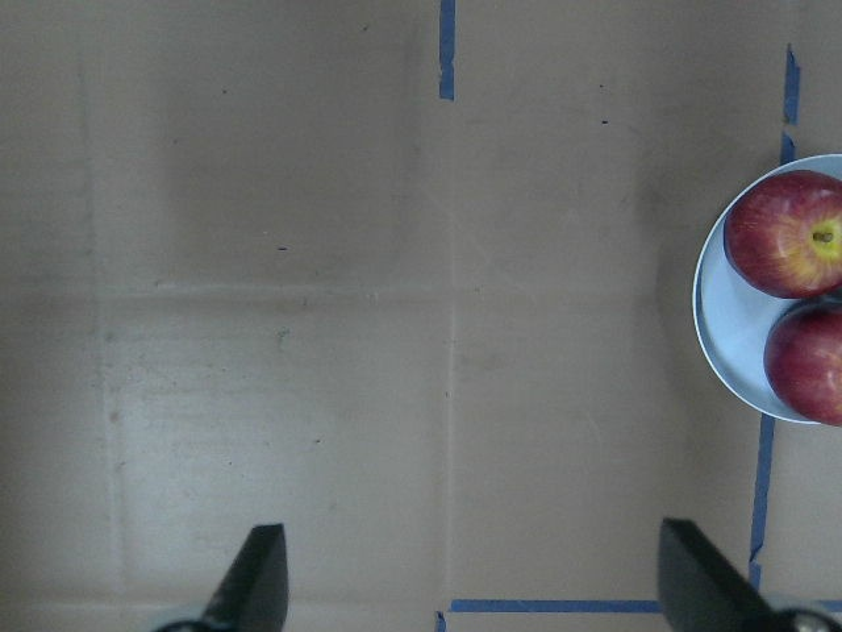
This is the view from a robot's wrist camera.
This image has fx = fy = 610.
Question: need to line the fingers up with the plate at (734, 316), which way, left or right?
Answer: I'd say right.

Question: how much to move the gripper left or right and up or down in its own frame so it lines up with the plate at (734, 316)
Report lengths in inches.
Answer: You'd move 7.9 inches right and 1.2 inches up.

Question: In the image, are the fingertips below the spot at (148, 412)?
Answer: Yes.

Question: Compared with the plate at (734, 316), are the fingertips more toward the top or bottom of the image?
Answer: The fingertips are nearer the bottom of the image than the plate at (734, 316).

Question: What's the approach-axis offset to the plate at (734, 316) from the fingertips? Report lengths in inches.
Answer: Estimated 10.6 inches.

